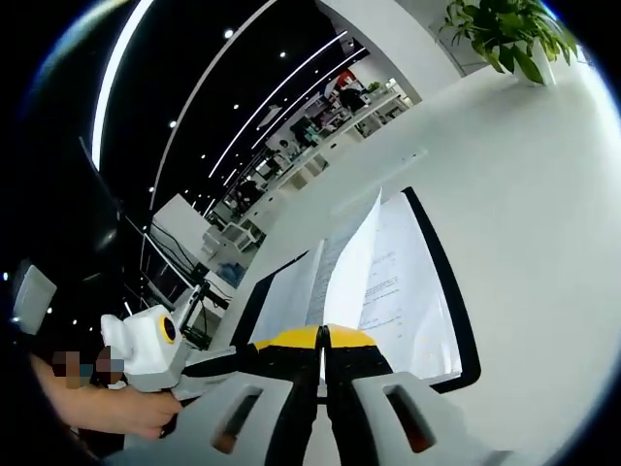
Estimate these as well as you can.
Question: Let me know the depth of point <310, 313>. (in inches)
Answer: 11.1 inches

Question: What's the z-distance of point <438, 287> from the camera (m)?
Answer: 0.166 metres

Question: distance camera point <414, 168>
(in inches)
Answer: 14.7 inches

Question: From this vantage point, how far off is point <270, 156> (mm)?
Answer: 5596 millimetres

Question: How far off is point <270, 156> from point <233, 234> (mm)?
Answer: 3290 millimetres

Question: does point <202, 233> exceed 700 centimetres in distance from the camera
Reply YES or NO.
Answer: NO

